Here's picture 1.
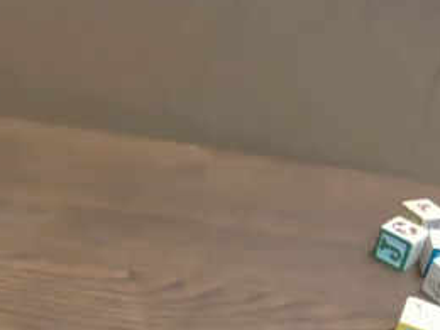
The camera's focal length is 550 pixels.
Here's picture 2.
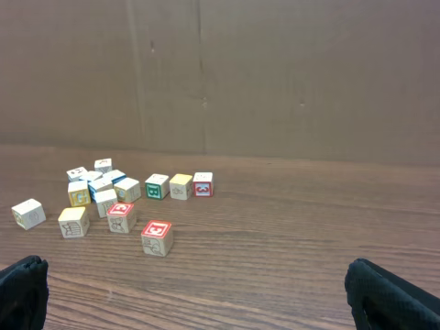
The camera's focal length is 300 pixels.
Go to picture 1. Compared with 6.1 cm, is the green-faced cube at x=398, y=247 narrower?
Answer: yes
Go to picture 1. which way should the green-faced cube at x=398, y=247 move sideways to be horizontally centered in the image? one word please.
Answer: left
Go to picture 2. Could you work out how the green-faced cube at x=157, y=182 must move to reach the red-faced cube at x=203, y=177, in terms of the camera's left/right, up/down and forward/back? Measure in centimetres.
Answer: right by 7.6 cm, then up by 0.9 cm, then forward by 0.4 cm
